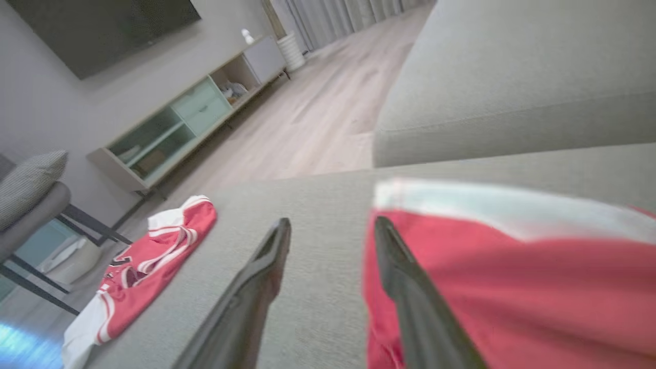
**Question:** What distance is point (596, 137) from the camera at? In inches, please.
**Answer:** approx. 13 in

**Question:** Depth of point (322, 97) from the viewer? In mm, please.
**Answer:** approx. 1928 mm

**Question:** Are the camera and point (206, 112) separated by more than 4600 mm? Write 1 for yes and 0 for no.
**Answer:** 0

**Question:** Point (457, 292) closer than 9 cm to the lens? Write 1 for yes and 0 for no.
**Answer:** 0

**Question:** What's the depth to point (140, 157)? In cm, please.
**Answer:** approx. 176 cm

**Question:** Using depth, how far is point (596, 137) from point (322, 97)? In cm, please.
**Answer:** approx. 181 cm

